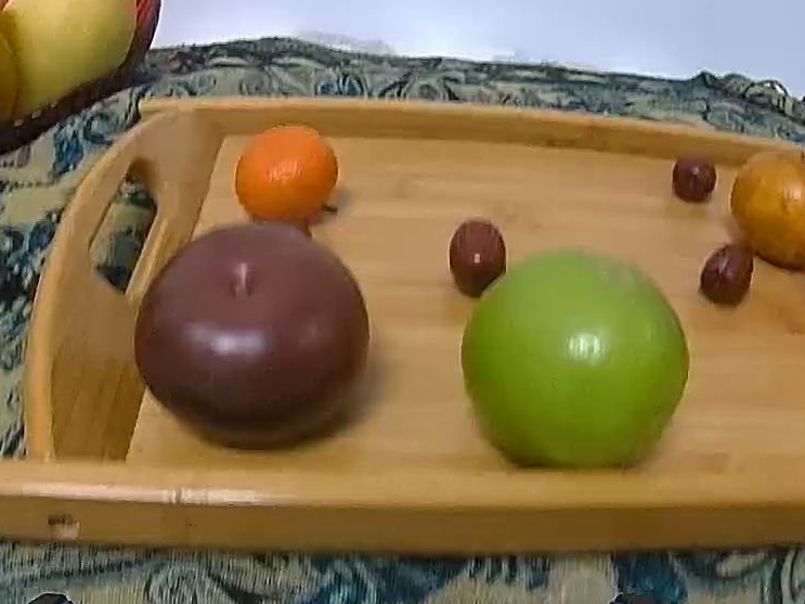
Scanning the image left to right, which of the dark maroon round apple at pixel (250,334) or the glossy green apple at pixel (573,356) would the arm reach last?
the glossy green apple

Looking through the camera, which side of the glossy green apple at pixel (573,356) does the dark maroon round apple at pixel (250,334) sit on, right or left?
left

